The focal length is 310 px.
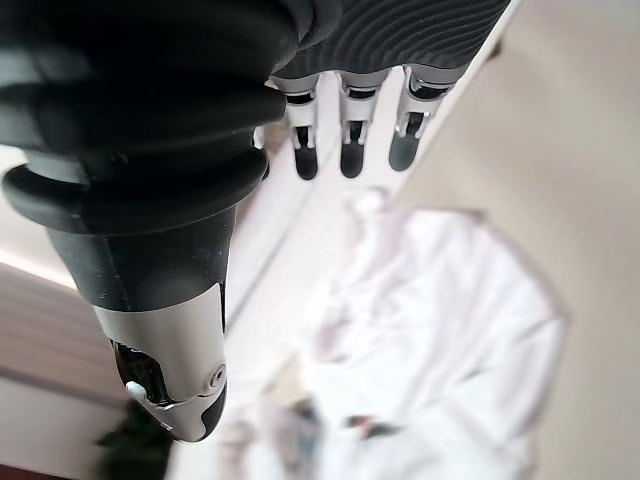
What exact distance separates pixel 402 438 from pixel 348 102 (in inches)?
11.86

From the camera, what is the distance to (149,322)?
0.229 ft

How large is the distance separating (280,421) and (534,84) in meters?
0.550

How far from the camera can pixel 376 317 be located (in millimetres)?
404

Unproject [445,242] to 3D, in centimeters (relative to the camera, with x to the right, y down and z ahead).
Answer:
(16.4, -1.4, 37.8)

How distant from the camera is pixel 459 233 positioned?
14.56 inches

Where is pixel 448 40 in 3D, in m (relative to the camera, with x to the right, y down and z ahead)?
(0.037, -0.055, 0.083)

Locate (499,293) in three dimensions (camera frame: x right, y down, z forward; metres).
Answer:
(0.182, 0.037, 0.302)

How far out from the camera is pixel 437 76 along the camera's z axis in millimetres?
102

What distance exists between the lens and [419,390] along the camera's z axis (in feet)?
1.032

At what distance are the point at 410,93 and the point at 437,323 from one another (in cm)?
26.1

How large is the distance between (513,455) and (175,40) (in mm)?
319

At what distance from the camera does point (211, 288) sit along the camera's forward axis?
0.075 m

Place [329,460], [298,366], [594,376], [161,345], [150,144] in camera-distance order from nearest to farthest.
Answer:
[150,144] → [161,345] → [594,376] → [329,460] → [298,366]

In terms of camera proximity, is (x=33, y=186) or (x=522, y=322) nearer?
(x=33, y=186)

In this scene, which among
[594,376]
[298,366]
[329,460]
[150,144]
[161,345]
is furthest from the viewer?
[298,366]

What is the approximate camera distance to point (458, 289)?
1.099 feet

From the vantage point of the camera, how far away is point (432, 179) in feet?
1.502

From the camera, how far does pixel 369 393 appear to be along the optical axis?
0.356 metres

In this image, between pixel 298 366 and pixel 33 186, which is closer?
pixel 33 186

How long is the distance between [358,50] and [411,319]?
1.055 ft

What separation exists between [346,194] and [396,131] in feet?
1.605

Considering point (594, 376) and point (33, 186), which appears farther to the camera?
point (594, 376)
